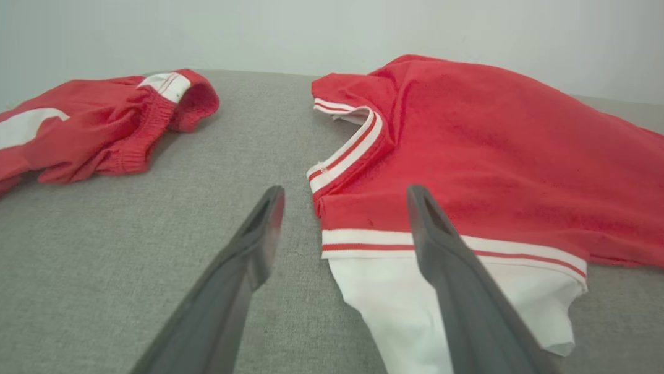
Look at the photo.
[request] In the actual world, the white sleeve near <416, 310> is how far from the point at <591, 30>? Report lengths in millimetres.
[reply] 704 mm or so.
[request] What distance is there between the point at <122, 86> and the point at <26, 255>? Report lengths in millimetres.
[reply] Somewhere around 229 mm.
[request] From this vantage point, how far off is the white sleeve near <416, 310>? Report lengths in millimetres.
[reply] Depth: 159 mm.
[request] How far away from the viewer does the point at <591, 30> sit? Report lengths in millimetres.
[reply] 544 mm from the camera.
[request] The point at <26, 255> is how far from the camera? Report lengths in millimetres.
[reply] Close to 198 mm.
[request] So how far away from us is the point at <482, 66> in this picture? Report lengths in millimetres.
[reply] The depth is 271 mm.
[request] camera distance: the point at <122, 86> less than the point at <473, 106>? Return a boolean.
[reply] false
